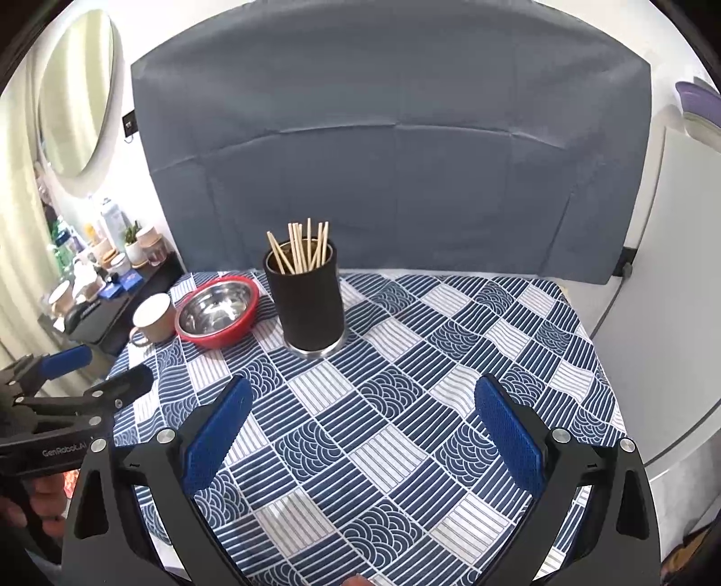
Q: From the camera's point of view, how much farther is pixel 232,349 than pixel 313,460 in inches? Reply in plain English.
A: How much farther pixel 232,349 is than pixel 313,460 from the camera: 6.0 inches.
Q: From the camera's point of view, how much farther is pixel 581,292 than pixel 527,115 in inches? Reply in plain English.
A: How much farther pixel 581,292 is than pixel 527,115 from the camera: 8.2 inches.
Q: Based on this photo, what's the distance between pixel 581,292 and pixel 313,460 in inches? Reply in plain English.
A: The real-world distance between pixel 581,292 and pixel 313,460 is approximately 28.4 inches.
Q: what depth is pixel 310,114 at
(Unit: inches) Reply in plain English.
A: Relative to the camera, pixel 310,114 sits at a depth of 15.9 inches.
